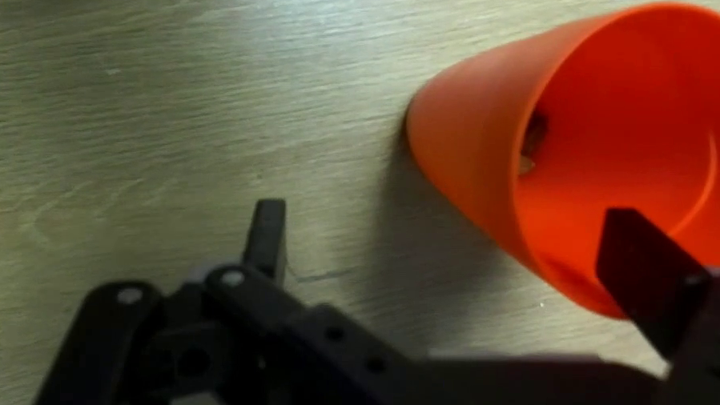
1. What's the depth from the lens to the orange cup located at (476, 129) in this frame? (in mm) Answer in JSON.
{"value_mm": 174}
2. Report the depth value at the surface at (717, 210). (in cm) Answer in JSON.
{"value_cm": 18.6}
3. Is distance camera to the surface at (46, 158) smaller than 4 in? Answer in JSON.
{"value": false}
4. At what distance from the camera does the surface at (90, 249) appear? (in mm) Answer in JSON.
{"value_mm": 252}
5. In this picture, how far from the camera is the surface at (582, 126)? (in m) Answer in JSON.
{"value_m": 0.241}
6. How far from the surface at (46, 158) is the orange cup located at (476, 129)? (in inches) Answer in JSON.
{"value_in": 7.1}
